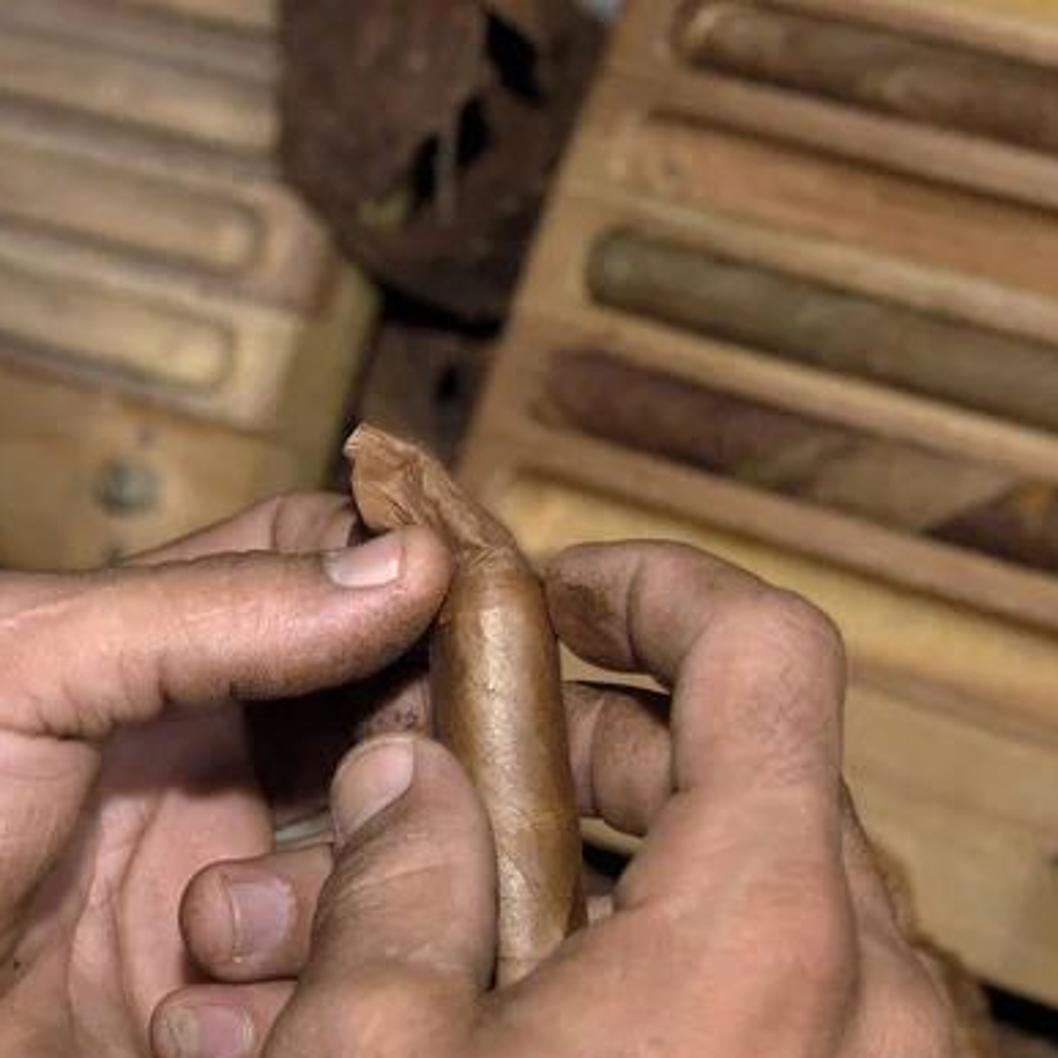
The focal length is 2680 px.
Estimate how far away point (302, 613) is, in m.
0.398
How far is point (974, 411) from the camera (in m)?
0.566
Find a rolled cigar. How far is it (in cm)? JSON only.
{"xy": [490, 695], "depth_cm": 39.0}
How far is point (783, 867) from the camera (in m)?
0.355
